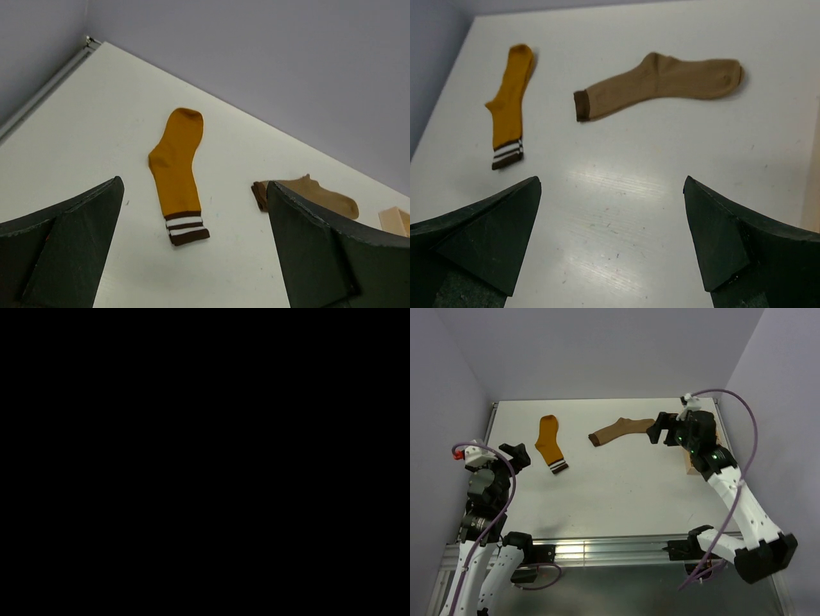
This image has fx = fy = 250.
Looking through the camera, the orange sock @ (509, 106) is about 59.7 centimetres away.
Comparing the brown sock @ (666, 80) and the spot at (508, 33), the smaller distance from the camera belongs to the brown sock @ (666, 80).
In this image, the depth of the spot at (532, 25) is roughly 66.1 centimetres.
Along the camera's viewing axis, the spot at (655, 236) is 40.2 centimetres out.
The range from the camera to the spot at (513, 90) is 60.7 centimetres.
For the spot at (666, 298) versus the spot at (527, 85), closer to the camera is the spot at (666, 298).
The z-distance from the camera to the spot at (706, 78) is 44.0 centimetres.
distance from the brown sock @ (666, 80) to the spot at (666, 298) is roughly 36.3 centimetres
